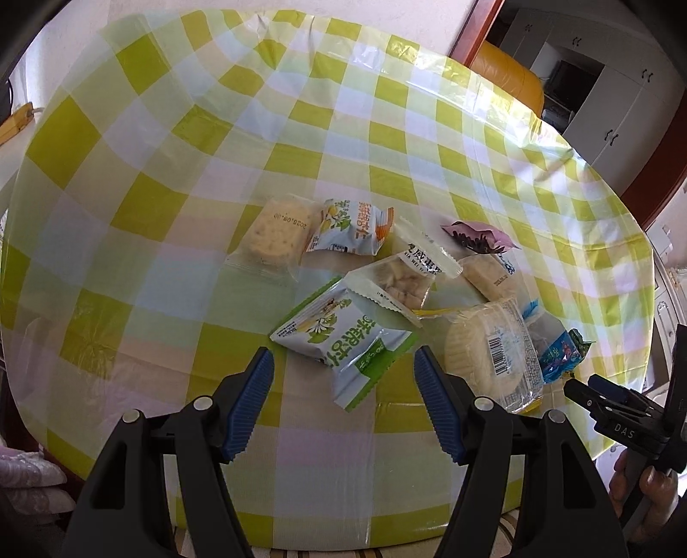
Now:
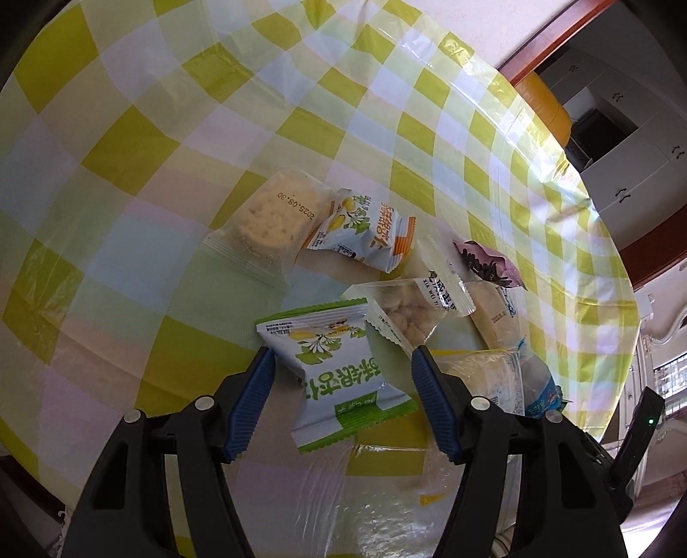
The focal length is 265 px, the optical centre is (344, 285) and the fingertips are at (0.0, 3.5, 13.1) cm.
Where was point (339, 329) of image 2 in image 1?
[331, 307]
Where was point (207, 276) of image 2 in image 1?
[231, 287]
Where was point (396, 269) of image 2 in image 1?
[381, 250]
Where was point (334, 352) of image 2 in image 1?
[334, 325]
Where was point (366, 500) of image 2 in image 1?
[398, 457]
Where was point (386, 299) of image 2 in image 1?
[380, 278]
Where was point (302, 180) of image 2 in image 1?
[292, 201]
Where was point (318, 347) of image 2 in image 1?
[321, 327]
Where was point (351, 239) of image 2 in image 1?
[339, 236]
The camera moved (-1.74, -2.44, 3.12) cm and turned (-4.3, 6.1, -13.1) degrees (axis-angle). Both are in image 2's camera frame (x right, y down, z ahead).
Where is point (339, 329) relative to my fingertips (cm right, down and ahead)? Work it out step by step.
Same point in image 1: (331, 307)
Lens distortion: small
With the camera's turn undone = (331, 307) rotated by (4.3, -6.1, 13.1) degrees = (300, 281)
Disparity in y = 281 - 329 = -48 px
Pixels from centre = 281 - 285 = -4 px
Depth = (focal length * move down - pixels from centre * move ahead) / disparity = (265 * (-2.44) - (-4) * 3.12) / (-48) = (-646.6 - (-12.48)) / (-48) = -634.12 / (-48) = 13.2 cm
Right of the camera = (x - centre x) * depth / focal length = (339 - 344) * 13.2 / 265 = -0.2 cm
Down from the camera = (y - centre y) * depth / focal length = (329 - 285) * 13.2 / 265 = 2.2 cm
From the fingertips = (right, down, depth) - fingertips = (-0.2, 2.2, 13.2) - (0.0, 3.5, 13.1) = (-0.2, -1.3, 0.1) cm
Would the fingertips close on that exact spot? maybe
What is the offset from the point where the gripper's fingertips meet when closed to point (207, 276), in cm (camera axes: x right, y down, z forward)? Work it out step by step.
Same point in image 1: (231, 287)
Lens distortion: significant, but it mostly cancels in the depth
With the camera's turn undone = (231, 287) rotated by (4.3, -6.1, 13.1) degrees = (200, 236)
Disparity in y = 236 - 276 = -40 px
Pixels from centre = 236 - 285 = -49 px
Depth = (focal length * move down - pixels from centre * move ahead) / disparity = (265 * (-2.44) - (-49) * 3.12) / (-40) = (-646.6 - (-152.88)) / (-40) = -493.72 / (-40) = 12.3 cm
Right of the camera ~ -7.1 cm
Down from the camera ~ -0.5 cm
From the fingertips = (right, down, depth) - fingertips = (-7.1, -0.5, 12.3) - (0.0, 3.5, 13.1) = (-7.1, -4.0, -0.8) cm
Would the fingertips close on that exact spot? no
